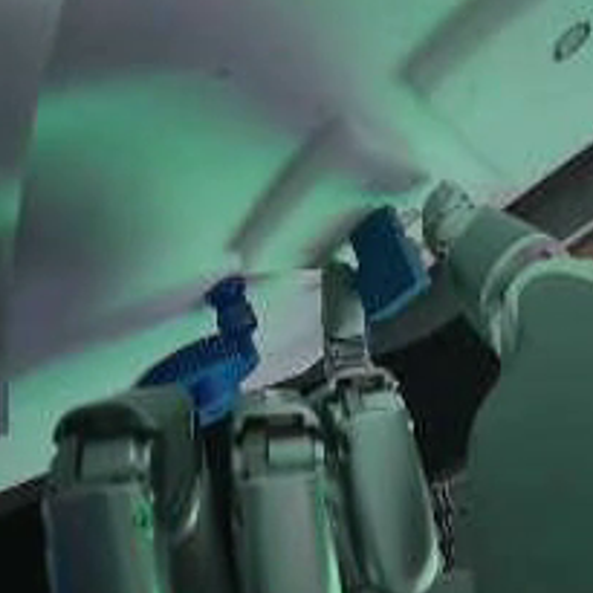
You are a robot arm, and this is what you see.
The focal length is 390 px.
Prompt: Range to pixel (229, 232)?
Response: 4.6 inches

Prompt: Range to pixel (299, 53)?
Response: 2.9 inches

Prompt: Range to pixel (117, 313)?
Response: 4.7 inches

Prompt: Range to pixel (472, 27)?
Response: 3.0 inches

Prompt: Range to pixel (134, 227)?
Response: 3.7 inches

Prompt: Range to pixel (377, 241)?
Response: 5.0 inches

Prompt: Where along the depth axis is pixel (420, 21), counting from the camera?
Response: 3.0 inches

Prompt: Based on this photo, what's the distance between pixel (134, 227) and pixel (299, 53)?
Response: 1.9 inches

